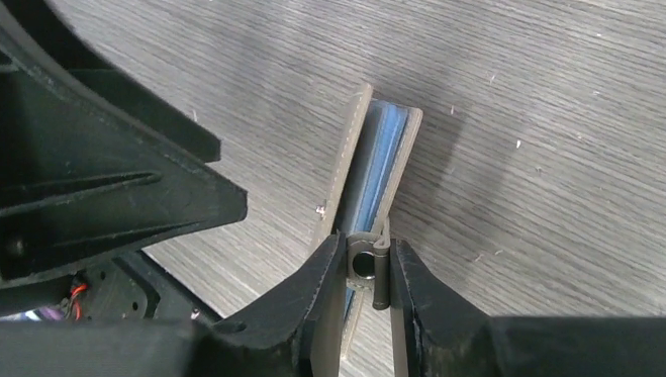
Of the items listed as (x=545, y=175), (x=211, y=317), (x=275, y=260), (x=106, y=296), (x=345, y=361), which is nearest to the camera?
(x=545, y=175)

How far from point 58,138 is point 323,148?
0.13 meters

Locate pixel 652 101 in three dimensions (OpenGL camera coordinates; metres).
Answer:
(0.126, 0.035, -0.161)

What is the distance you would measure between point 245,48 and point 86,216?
0.504ft

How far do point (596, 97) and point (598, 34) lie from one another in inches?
1.01

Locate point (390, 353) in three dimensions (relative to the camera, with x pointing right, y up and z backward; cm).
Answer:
(3.0, -8.6, -22.3)

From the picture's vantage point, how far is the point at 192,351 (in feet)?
0.13

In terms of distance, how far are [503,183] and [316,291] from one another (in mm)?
127

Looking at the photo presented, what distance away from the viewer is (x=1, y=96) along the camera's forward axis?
0.13 meters

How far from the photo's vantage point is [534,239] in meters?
0.18

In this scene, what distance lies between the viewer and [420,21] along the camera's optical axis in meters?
0.21

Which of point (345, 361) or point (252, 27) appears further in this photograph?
point (252, 27)

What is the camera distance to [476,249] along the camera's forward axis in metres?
0.20

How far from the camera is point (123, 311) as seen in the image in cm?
32.2

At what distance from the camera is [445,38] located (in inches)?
8.07

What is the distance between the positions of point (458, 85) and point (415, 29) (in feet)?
0.12

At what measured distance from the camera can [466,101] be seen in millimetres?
200

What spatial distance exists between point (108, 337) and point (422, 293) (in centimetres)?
7.0

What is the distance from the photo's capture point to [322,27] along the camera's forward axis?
241mm

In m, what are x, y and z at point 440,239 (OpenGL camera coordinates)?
(0.052, -0.025, -0.208)

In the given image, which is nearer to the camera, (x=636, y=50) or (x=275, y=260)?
(x=636, y=50)

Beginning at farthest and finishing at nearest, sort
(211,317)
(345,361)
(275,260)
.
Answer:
(211,317)
(275,260)
(345,361)
